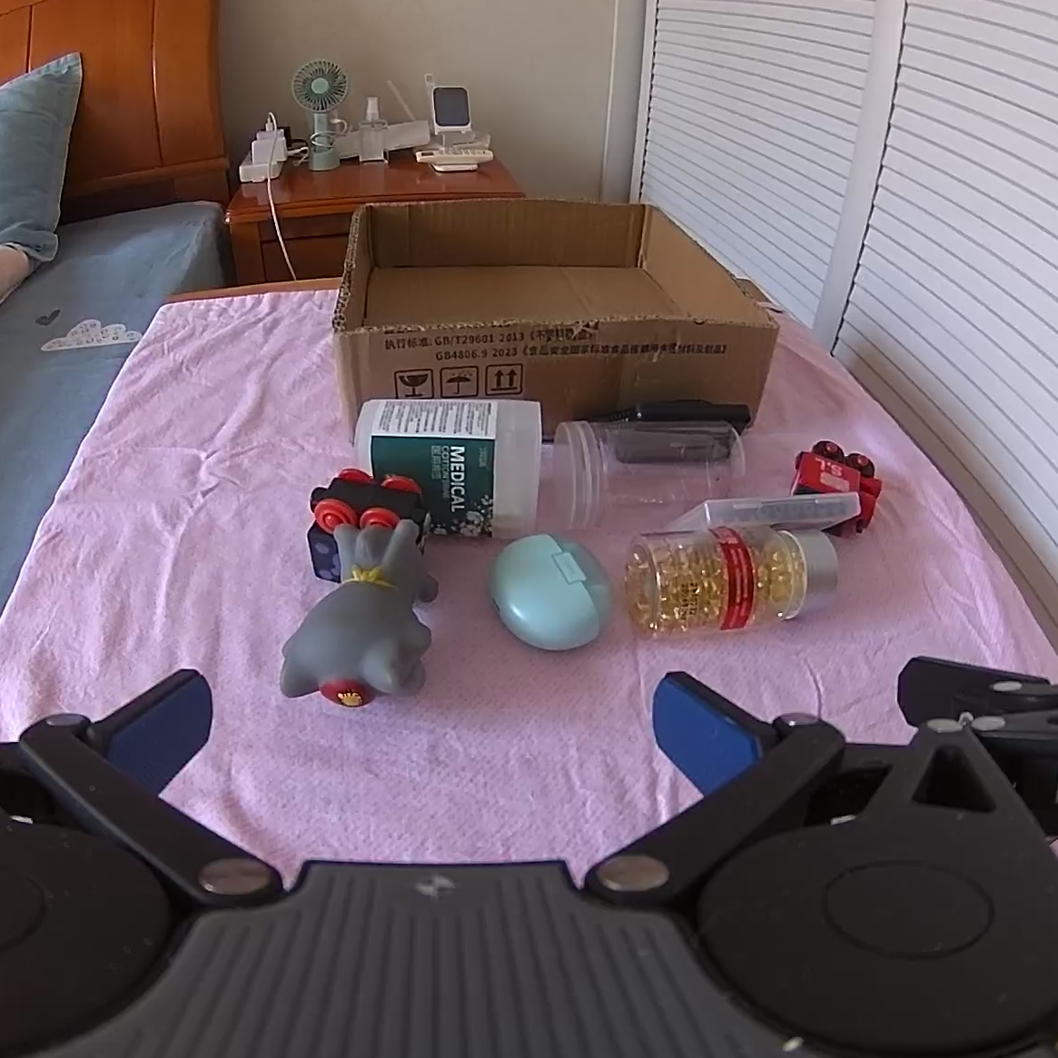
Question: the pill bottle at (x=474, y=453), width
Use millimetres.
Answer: 80 millimetres.

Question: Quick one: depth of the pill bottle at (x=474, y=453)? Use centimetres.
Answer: 29.7 centimetres.

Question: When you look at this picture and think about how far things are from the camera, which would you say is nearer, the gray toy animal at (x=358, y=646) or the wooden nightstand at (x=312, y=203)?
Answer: The gray toy animal.

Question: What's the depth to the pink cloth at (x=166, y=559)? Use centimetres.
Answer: 33.1 centimetres.

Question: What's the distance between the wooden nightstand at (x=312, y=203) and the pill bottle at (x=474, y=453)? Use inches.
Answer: 33.1 inches.

